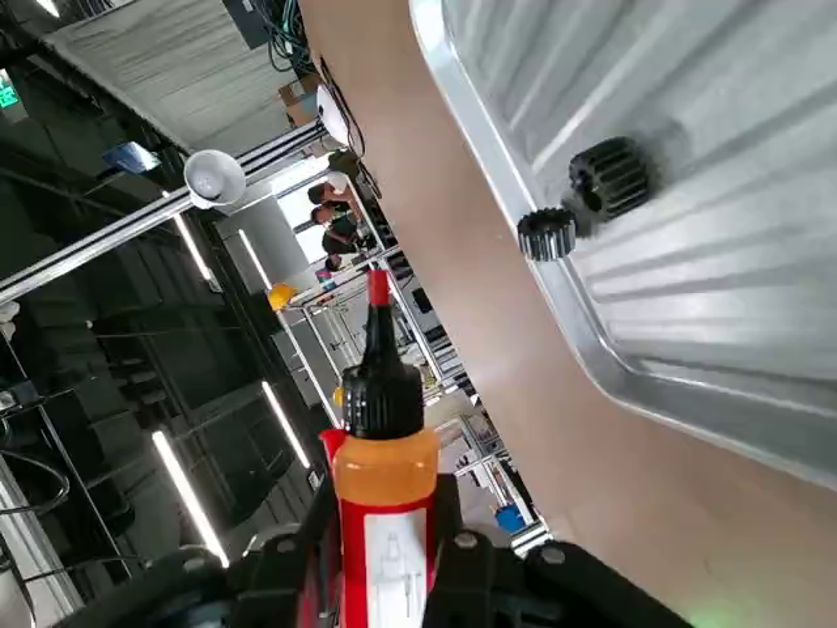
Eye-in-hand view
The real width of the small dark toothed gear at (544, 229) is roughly two centimetres.
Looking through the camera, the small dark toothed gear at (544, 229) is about nineteen centimetres away.
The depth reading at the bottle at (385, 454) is twelve centimetres.
